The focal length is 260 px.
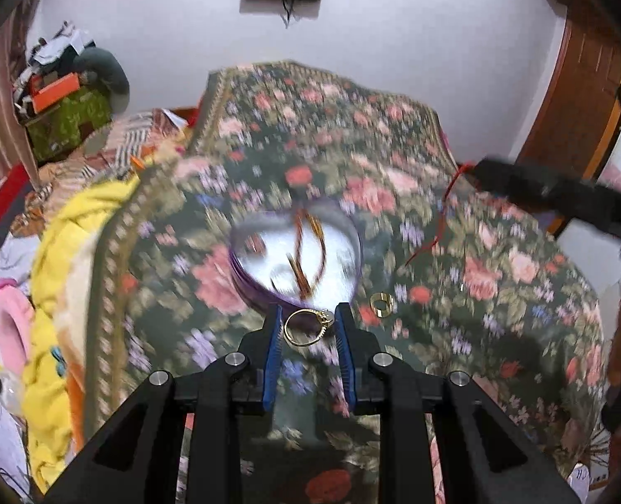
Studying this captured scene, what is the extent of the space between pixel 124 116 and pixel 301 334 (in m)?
1.790

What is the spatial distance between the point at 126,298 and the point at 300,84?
2.291ft

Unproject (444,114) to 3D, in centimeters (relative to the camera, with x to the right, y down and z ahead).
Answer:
(94.4, -96.4, 141.8)

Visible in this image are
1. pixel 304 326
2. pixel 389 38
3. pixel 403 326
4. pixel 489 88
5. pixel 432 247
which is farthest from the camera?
pixel 489 88

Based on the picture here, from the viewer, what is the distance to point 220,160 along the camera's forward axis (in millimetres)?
273

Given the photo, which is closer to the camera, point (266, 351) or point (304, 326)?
point (266, 351)

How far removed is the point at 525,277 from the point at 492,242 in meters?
0.067

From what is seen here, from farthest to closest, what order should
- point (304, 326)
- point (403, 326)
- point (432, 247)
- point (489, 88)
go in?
point (489, 88)
point (432, 247)
point (403, 326)
point (304, 326)

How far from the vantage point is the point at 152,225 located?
0.670 ft

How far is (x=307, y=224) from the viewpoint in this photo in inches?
8.39

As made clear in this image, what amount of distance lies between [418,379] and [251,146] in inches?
18.78

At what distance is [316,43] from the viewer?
104.5 cm

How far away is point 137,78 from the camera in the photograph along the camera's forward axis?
0.970m

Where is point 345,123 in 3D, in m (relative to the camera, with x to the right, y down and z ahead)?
(0.083, -0.307, 0.552)

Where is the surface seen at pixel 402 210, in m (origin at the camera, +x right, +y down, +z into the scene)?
(0.096, -0.043, 0.252)

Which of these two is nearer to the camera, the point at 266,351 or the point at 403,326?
the point at 266,351

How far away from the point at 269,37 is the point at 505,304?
149.4cm

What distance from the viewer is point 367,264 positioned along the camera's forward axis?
224mm

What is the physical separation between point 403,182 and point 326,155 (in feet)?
0.338

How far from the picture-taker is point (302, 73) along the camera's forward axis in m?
0.638

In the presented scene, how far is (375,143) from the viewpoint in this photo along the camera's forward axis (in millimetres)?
433

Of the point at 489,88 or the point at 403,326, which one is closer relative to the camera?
the point at 403,326

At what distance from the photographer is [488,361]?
0.178m
